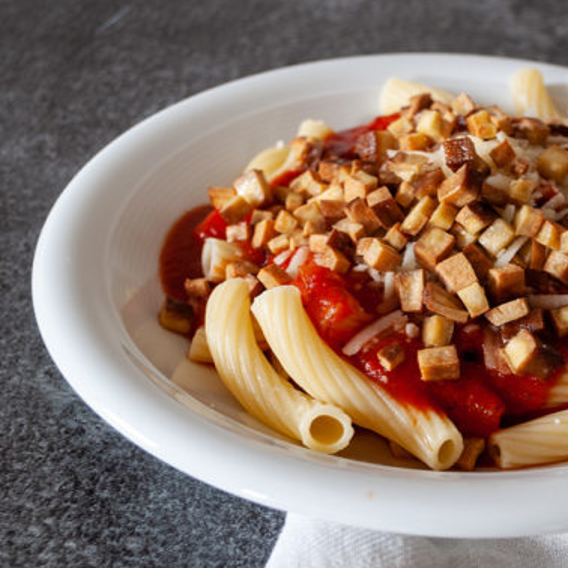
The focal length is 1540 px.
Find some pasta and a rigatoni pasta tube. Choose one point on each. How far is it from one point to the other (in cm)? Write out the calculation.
Pasta: pixel (454, 284), depth ≈ 40.9 cm
Rigatoni pasta tube: pixel (350, 382), depth ≈ 40.8 cm
Offset in the image plane ≈ 3.8 cm
Depth offset = 40.9 − 40.8 = 0.1 cm
Total distance = √(offset in the image plane² + depth offset²) = √(3.8² + 0.1²) = 3.8 cm
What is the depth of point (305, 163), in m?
0.476
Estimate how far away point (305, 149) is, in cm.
47.8
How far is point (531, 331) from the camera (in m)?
0.406
